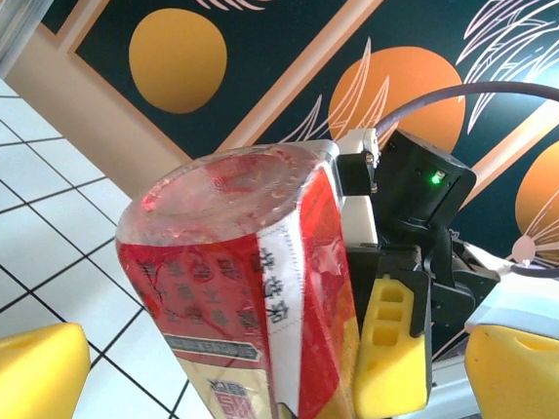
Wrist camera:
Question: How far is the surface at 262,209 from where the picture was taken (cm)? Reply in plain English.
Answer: The surface at 262,209 has a depth from the camera of 10.5 cm.

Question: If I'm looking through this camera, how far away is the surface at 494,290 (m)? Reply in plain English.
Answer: The camera is separated from the surface at 494,290 by 0.333 m.

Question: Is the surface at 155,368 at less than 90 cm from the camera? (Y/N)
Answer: Y.

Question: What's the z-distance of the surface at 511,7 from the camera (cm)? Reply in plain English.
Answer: From the viewpoint of this photo, the surface at 511,7 is 60.0 cm away.

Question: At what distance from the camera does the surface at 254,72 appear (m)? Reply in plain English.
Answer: In this image, the depth of the surface at 254,72 is roughly 0.664 m.

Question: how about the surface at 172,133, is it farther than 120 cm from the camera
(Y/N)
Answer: N.

